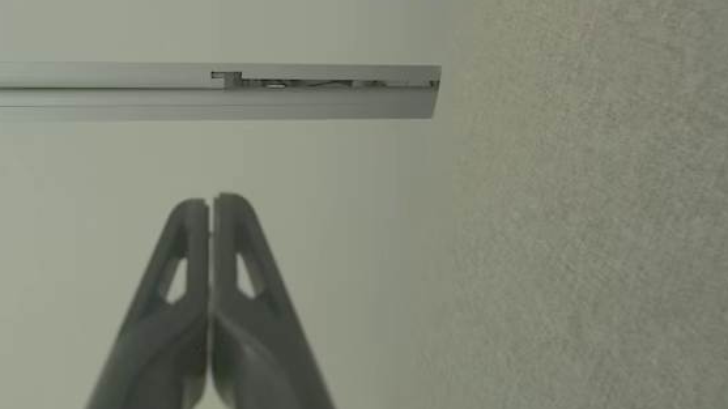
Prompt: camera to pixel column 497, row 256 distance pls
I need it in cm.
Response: 32.0cm

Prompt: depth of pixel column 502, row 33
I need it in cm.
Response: 32.0cm

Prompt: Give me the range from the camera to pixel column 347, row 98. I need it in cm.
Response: 76.2cm

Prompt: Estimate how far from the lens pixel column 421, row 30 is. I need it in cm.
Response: 74.0cm

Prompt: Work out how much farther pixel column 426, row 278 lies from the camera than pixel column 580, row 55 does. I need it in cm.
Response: 16.3cm

